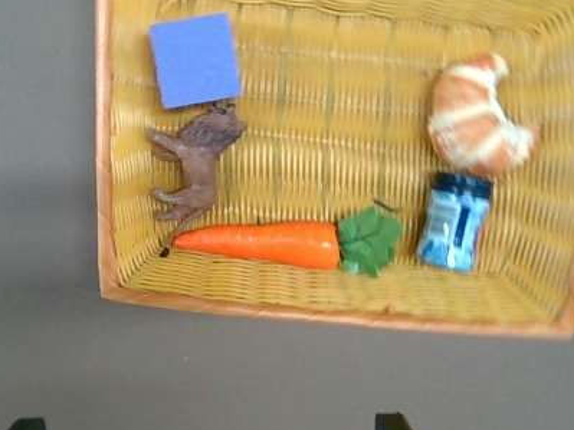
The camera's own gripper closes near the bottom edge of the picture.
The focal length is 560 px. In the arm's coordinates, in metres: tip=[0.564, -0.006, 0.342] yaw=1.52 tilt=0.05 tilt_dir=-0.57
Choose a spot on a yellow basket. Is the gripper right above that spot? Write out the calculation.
Yellow basket: at (348, 28)
Going straight down, the gripper lands at: (243, 231)
Gap right in the picture ~ 0.089 m
Gap up in the picture ~ 0.170 m
Picture right, in the arm's axes = (cos(yaw), sin(yaw)) = (cos(1.52), sin(1.52)) = (0.051, 0.999)
Picture up, in the arm's axes = (-sin(yaw), cos(yaw)) = (-0.999, 0.051)
Move = gap right * picture right + gap up * picture up = 0.089 * (0.051, 0.999) + 0.170 * (-0.999, 0.051) = (-0.165, 0.098) m
New position = tip + move = (0.564, -0.006) + (-0.165, 0.098) = (0.399, 0.092) m
Length of the move = sqrt((-0.165)**2 + 0.098**2) = 0.192 m
Lined up (within 0.02 m)? 0.192 >= 0.02, so no
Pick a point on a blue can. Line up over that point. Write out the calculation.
Blue can: at (459, 200)
Going straight down, the gripper lands at: (243, 231)
Gap right in the picture ~ 0.176 m
Gap up in the picture ~ 0.028 m
Picture right, in the arm's axes = (cos(yaw), sin(yaw)) = (cos(1.52), sin(1.52)) = (0.051, 0.999)
Picture up, in the arm's axes = (-sin(yaw), cos(yaw)) = (-0.999, 0.051)
Move = gap right * picture right + gap up * picture up = 0.176 * (0.051, 0.999) + 0.028 * (-0.999, 0.051) = (-0.019, 0.177) m
New position = tip + move = (0.564, -0.006) + (-0.019, 0.177) = (0.545, 0.171) m
Length of the move = sqrt((-0.019)**2 + 0.177**2) = 0.178 m
Lined up before the move (within 0.02 m)? 0.178 >= 0.02, so no
